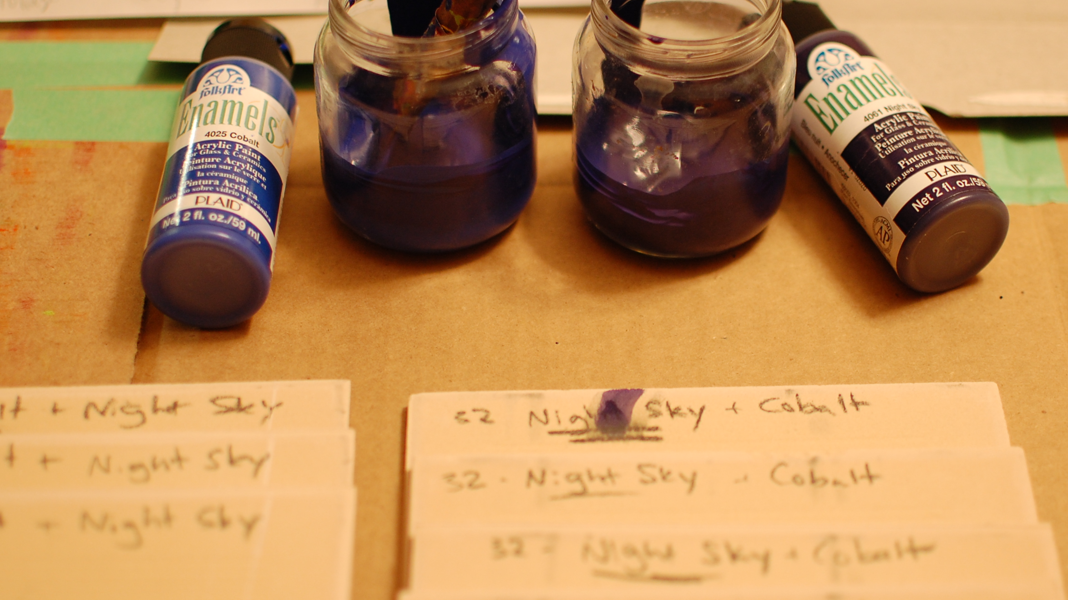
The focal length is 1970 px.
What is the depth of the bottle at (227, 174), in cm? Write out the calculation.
Edges: (259, 19), (197, 327)
Real size ≈ 9.0 cm
Size in pixels = √((259 - 197)² + (327 - 19)²) = 314 px
Distance from the camera = focal length × real size / size in pixels = 1970 × 9.0 / 314 = 56.5 cm
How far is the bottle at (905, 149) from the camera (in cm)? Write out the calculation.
Edges: (784, 2), (986, 264)
Real size ≈ 9.6 cm
Size in pixels = √((986 - 784)² + (264 - 2)²) = 331 px
Distance from the camera = focal length × real size / size in pixels = 1970 × 9.6 / 331 = 57.1 cm
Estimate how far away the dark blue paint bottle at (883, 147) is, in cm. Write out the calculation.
Edges: (783, 2), (986, 264)
Real size ≈ 9.6 cm
Size in pixels = √((986 - 783)² + (264 - 2)²) = 331 px
Distance from the camera = focal length × real size / size in pixels = 1970 × 9.6 / 331 = 57.1 cm
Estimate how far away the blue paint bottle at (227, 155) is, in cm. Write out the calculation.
Edges: (248, 18), (197, 325)
Real size ≈ 8.9 cm
Size in pixels = √((248 - 197)² + (325 - 18)²) = 311 px
Distance from the camera = focal length × real size / size in pixels = 1970 × 8.9 / 311 = 56.4 cm
